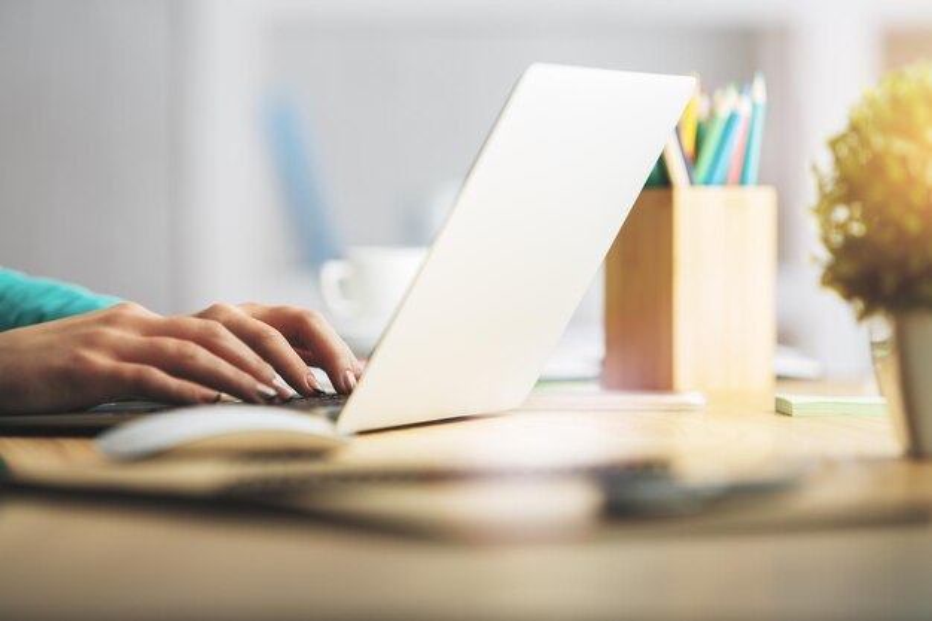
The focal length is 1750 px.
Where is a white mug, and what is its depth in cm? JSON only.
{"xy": [369, 285], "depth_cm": 139.7}
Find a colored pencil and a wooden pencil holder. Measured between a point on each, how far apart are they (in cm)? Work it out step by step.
Colored pencil: at (755, 131), depth ≈ 104.4 cm
Wooden pencil holder: at (694, 292), depth ≈ 102.4 cm
Difference across the image ≈ 10.4 cm
Depth difference = 104.4 - 102.4 = 2.0 cm
Total distance = √(difference across the image² + depth difference²) = √(10.4² + 2.0²) = 10.6 cm
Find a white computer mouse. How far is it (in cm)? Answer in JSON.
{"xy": [219, 431], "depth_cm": 70.7}
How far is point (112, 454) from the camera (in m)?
0.710
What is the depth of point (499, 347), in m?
0.827
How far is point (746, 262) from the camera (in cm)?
104.1
